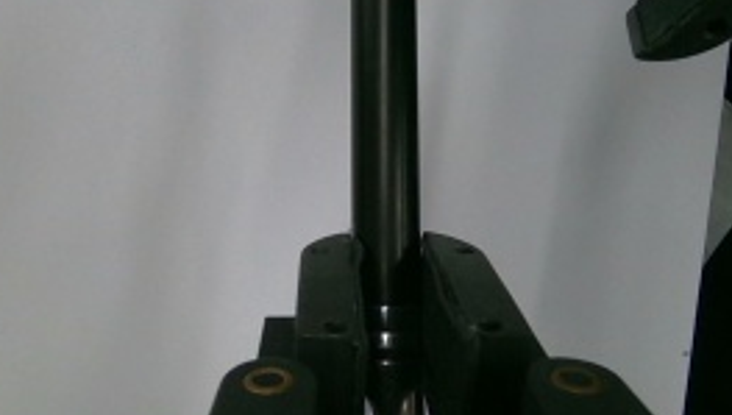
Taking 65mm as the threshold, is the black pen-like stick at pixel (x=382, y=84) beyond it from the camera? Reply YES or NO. YES
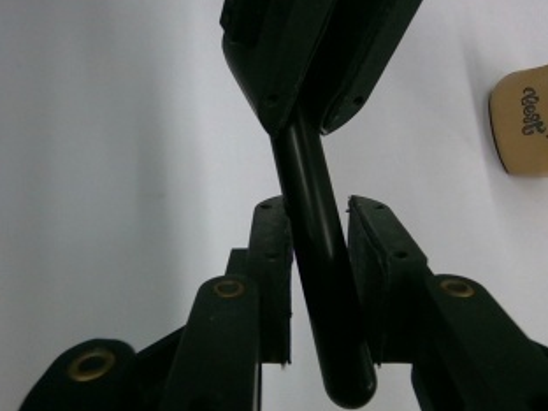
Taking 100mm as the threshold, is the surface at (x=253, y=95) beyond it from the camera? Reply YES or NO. NO
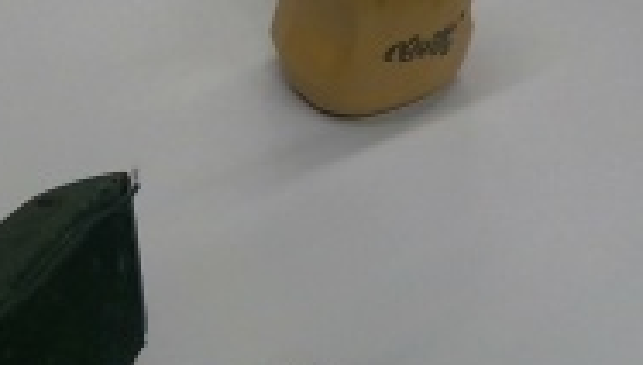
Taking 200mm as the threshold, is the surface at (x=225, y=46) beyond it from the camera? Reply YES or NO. YES
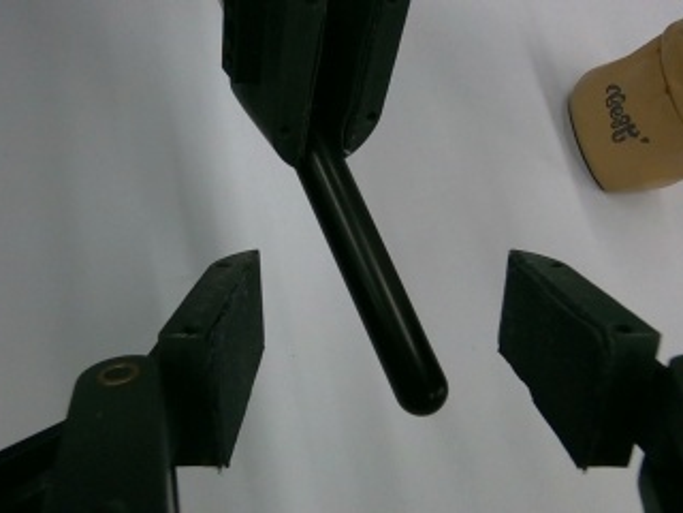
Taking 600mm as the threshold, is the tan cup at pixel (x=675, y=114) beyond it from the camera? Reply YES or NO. NO
